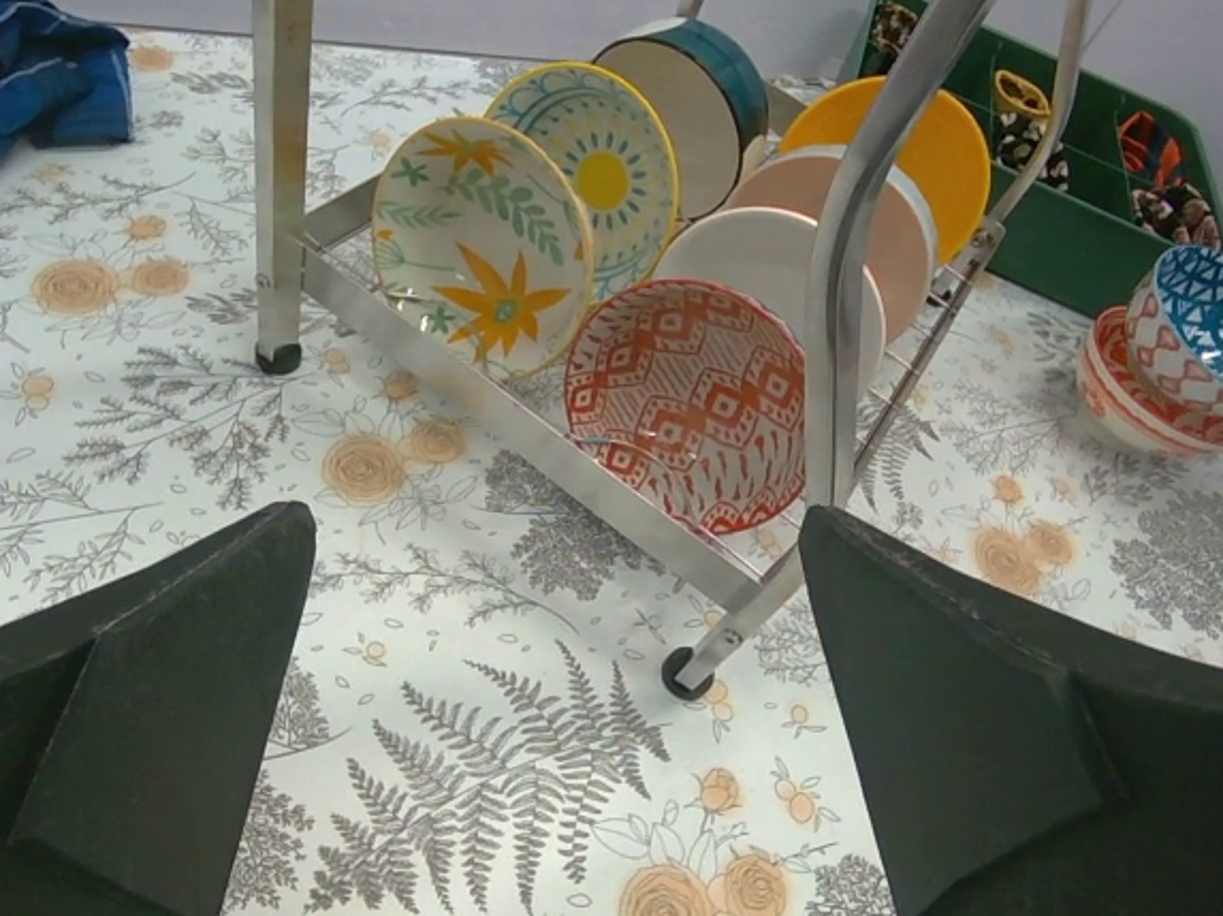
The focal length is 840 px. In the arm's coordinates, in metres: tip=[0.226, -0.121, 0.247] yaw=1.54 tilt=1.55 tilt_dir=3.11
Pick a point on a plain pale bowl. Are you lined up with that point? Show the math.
Plain pale bowl: pixel (754, 250)
Spot straight below the gripper: (398, 827)
Offset right in the picture ≈ 0.117 m
Offset up in the picture ≈ 0.225 m
Picture right, in the arm's axes = (cos(yaw), sin(yaw)) = (cos(1.54), sin(1.54)) = (0.031, 1.000)
Picture up, in the arm's axes = (-sin(yaw), cos(yaw)) = (-1.000, 0.031)
Move = offset right * picture right + offset up * picture up = 0.117 * (0.031, 1.000) + 0.225 * (-1.000, 0.031) = (-0.221, 0.124) m
New position = tip + move = (0.226, -0.121) + (-0.221, 0.124) = (0.005, 0.003) m
Distance to move = sqrt((-0.221)^2 + 0.124^2) = 0.253 m
Lined up (within 0.02 m)? 0.253 >= 0.02, so no
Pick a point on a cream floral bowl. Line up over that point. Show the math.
Cream floral bowl: pixel (483, 244)
Spot straight below the gripper: (398, 827)
Offset right in the picture ≈ 0.000 m
Offset up in the picture ≈ 0.259 m
Picture right, in the arm's axes = (cos(yaw), sin(yaw)) = (cos(1.54), sin(1.54)) = (0.031, 1.000)
Picture up, in the arm's axes = (-sin(yaw), cos(yaw)) = (-1.000, 0.031)
Move = offset right * picture right + offset up * picture up = 0.000 * (0.031, 1.000) + 0.259 * (-1.000, 0.031) = (-0.259, 0.008) m
New position = tip + move = (0.226, -0.121) + (-0.259, 0.008) = (-0.033, -0.113) m
Distance to move = sqrt((-0.259)^2 + 0.008^2) = 0.259 m
Already lined up (within 0.02 m)? 0.259 >= 0.02, so no
